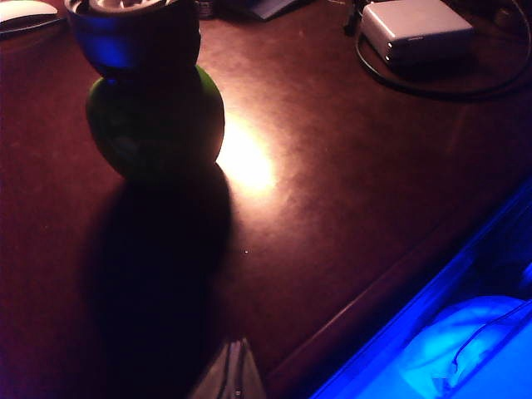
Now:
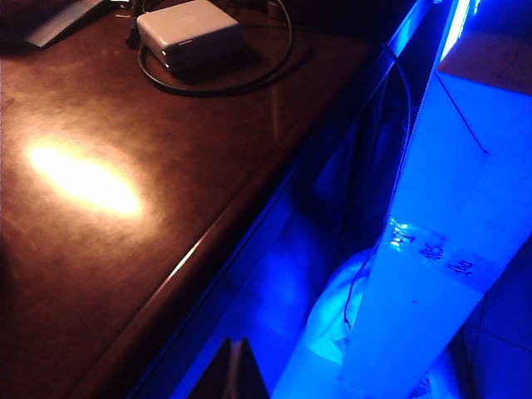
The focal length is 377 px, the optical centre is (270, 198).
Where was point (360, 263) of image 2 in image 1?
[490, 310]
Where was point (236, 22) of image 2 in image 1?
[470, 27]
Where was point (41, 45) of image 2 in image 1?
[264, 17]
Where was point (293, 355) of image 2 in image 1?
[382, 373]
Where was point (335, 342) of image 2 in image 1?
[434, 378]
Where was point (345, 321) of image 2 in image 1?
[454, 362]
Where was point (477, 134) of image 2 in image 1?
out of view
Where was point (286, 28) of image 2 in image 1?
[515, 41]
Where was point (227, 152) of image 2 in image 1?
[446, 160]
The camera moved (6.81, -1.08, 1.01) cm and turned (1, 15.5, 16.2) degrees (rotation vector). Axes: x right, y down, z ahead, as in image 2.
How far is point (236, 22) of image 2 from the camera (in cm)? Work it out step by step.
In image 1: (470, 27)
Lens distortion: small
Corrected for the turn = (470, 27) rotated by (-1, -15.5, -16.2) degrees = (305, 17)
Shift in x = 305 - 236 = 69 px
Pixels from centre = 305 - 270 = 35 px
Depth = (focal length × move right - pixels from centre × move ahead) / shift = (377 × 6.81 - 35 × 1.01) / 69 = (2567.37 - 35.35) / 69 = 2532.02 / 69 = 36.7 cm
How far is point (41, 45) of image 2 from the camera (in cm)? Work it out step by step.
In image 1: (264, 17)
Lens distortion: small
Corrected for the turn = (264, 17) rotated by (-1, -15.5, -16.2) degrees = (107, 38)
Shift in x = 107 - 41 = 66 px
Pixels from centre = 107 - 270 = -163 px
Depth = (focal length × move right - pixels from centre × move ahead) / shift = (377 × 6.81 - (-163) × 1.01) / 66 = (2567.37 - (-164.63)) / 66 = 2732 / 66 = 41.4 cm
